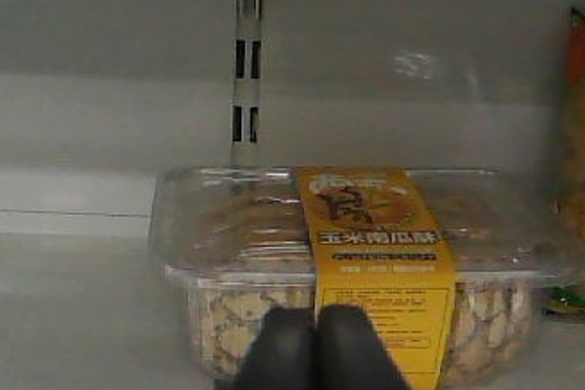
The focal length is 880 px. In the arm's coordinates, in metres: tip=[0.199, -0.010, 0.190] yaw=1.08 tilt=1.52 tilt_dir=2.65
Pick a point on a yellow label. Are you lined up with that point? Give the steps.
Yellow label: at (383, 260)
Going straight down, the gripper lands: below the image
Gap right in the image ≈ 0.049 m
Gap up in the image ≈ 0.295 m
Image right, in the arm's axes = (cos(yaw), sin(yaw)) = (cos(1.08), sin(1.08)) = (0.471, 0.882)
Image up, in the arm's axes = (-sin(yaw), cos(yaw)) = (-0.882, 0.471)
Move = gap right * image right + gap up * image up = 0.049 * (0.471, 0.882) + 0.295 * (-0.882, 0.471) = (-0.237, 0.182) m
Goal = tip + move = (0.199, -0.010) + (-0.237, 0.182) = (-0.038, 0.172) m
Length of the move = sqrt((-0.237)^2 + 0.182^2) = 0.299 m
Lined up (within 0.02 m)? 0.299 >= 0.02, so no
